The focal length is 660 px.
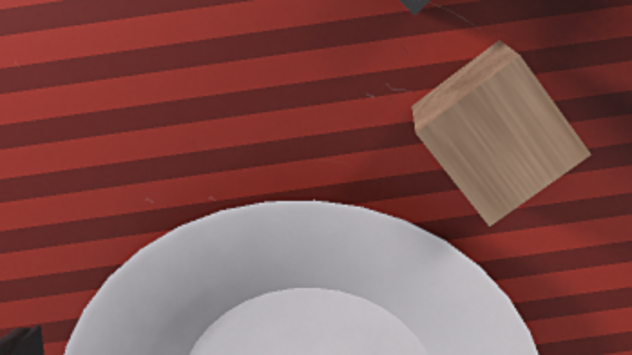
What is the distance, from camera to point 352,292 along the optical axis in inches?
8.86

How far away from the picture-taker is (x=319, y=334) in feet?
0.760

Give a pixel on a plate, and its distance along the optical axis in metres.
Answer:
(305, 326), 0.231 metres

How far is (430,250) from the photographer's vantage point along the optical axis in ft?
0.674

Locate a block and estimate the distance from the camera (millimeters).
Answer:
(497, 133), 172 millimeters

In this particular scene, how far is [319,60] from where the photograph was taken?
20.6cm

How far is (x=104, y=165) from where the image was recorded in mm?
225
